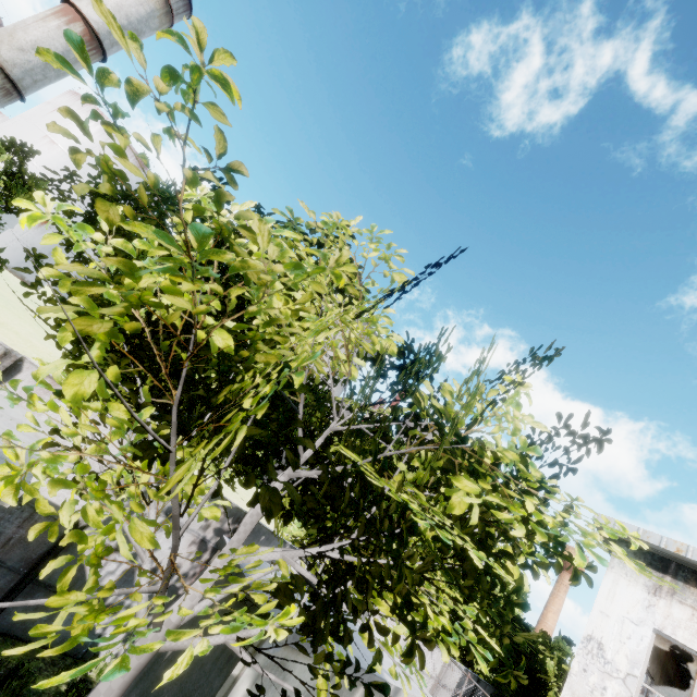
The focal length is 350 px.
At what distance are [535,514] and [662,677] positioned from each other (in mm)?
21753

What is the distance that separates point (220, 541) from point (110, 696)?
10.7 feet

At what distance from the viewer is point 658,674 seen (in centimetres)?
1435

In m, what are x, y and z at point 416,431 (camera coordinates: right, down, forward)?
(0.68, 0.83, 3.47)

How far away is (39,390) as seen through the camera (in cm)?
614

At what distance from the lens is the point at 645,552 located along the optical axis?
10.4m

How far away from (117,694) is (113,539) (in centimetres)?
136

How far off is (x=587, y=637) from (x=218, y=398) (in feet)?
42.8

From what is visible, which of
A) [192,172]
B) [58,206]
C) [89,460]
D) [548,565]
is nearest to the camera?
[192,172]

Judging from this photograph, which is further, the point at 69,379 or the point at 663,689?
the point at 663,689

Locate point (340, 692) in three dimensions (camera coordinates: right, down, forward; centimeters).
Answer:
(-13, 564, 572)

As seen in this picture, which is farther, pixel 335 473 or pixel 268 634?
pixel 335 473

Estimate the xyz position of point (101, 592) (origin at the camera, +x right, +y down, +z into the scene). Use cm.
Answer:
(-164, 162, 231)

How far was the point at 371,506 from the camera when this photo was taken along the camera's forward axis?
13.2 feet

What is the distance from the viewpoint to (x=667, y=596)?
9.54 m

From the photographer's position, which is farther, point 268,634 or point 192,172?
point 268,634

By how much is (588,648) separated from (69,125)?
100098 millimetres

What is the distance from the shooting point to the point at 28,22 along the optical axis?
37562 millimetres

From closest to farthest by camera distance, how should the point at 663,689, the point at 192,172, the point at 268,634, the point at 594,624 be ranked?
the point at 192,172 < the point at 268,634 < the point at 594,624 < the point at 663,689

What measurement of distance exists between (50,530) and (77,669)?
1258mm

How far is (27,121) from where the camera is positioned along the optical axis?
67.4m

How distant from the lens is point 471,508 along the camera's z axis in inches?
132

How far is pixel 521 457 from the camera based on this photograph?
2.96m
